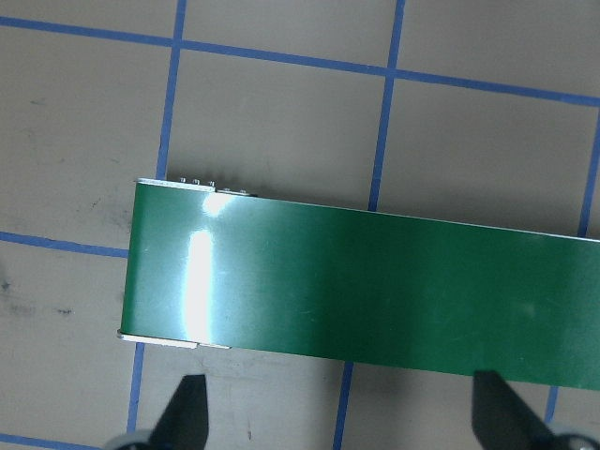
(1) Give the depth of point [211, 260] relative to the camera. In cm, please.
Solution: 42.7
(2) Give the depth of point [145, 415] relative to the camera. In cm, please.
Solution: 50.7
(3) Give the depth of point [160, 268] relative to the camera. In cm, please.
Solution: 42.7
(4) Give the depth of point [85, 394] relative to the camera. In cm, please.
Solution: 50.5
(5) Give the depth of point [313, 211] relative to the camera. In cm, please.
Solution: 42.5
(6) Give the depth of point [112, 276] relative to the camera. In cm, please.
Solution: 49.9
